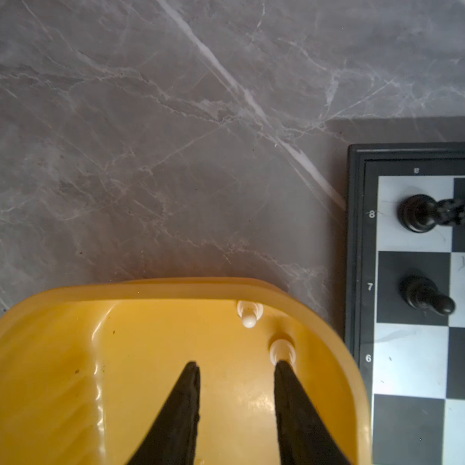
If you cut the picture in two and binned the half without the pawn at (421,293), which half, left or right, did you bin?
A) left B) right
A
In photo terms, if a rope tied to the pawn is pulled leftwards, does the pawn move toward the centre or away from the centre?
A) toward the centre B) away from the centre
A
Is a right pan the correct fix for the yellow tray at (82,359) being off-centre?
A) yes B) no
B
